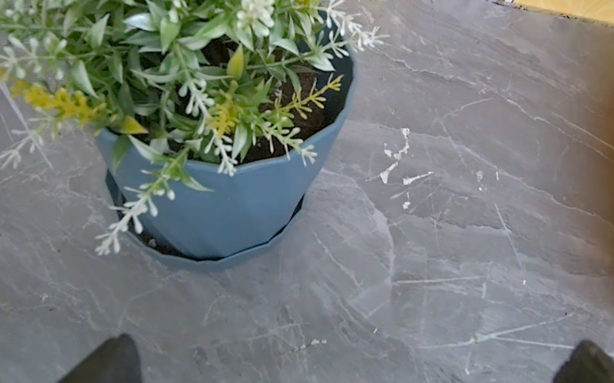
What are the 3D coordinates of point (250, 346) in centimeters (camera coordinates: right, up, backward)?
(-3.1, -8.0, -27.2)

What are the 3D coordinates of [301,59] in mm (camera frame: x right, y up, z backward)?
(-2, 51, -173)

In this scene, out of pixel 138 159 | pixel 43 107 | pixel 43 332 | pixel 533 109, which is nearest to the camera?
pixel 43 107

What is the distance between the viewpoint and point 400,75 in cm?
40.5

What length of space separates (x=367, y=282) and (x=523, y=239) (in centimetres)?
13.0

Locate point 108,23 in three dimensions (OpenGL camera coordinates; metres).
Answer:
(-0.072, 0.058, -0.159)

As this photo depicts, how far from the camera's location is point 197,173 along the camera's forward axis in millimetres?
175

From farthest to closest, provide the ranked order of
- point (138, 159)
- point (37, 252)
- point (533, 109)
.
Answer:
point (533, 109), point (37, 252), point (138, 159)

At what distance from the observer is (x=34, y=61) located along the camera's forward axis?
14.1 cm

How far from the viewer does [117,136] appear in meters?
0.17

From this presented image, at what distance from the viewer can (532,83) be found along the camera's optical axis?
0.43 metres

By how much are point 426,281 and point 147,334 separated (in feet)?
0.57

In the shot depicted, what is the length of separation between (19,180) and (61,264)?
6.7 cm

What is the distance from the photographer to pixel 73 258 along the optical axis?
0.28 m

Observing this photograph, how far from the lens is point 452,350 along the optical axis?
0.935 ft

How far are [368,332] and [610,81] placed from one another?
0.39 meters

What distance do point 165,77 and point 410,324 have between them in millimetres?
211

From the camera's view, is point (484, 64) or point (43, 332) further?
point (484, 64)

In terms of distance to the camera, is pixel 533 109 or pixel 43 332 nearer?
pixel 43 332

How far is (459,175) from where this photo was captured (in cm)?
35.4

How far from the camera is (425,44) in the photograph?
1.427ft

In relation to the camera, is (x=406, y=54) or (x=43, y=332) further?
(x=406, y=54)
